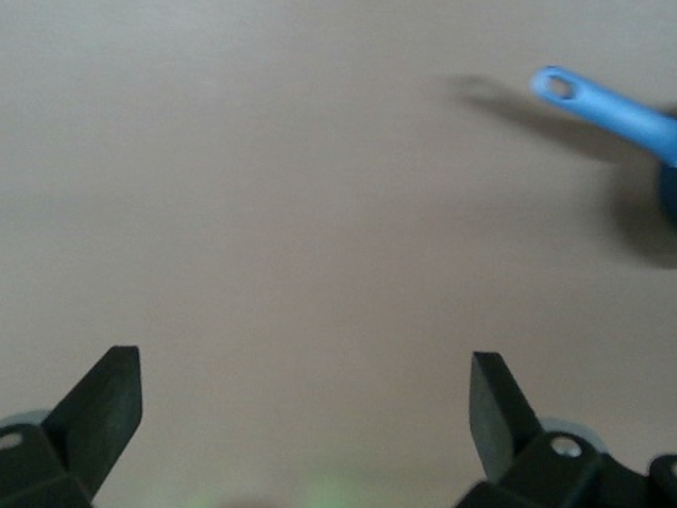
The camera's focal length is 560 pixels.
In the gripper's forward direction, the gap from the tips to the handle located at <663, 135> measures thirty-two centimetres.
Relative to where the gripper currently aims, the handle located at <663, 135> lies twenty-nine centimetres right and seven centimetres up.
